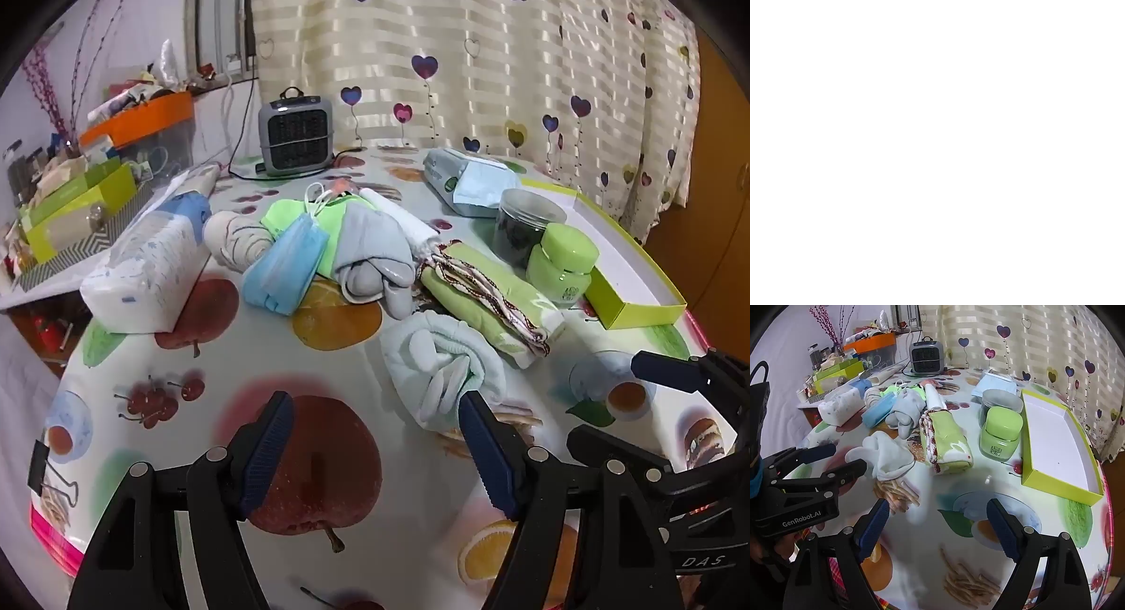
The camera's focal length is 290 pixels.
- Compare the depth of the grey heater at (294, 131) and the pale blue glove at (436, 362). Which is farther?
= grey heater
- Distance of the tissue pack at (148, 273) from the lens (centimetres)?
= 16.4
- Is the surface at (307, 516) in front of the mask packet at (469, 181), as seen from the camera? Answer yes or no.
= Yes
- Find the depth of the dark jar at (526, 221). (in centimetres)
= 22.7
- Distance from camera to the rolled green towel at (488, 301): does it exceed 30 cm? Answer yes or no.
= No
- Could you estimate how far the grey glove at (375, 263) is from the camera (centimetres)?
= 19.5
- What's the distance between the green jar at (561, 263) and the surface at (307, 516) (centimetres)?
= 23.9
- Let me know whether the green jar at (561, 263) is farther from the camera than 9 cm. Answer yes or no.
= Yes
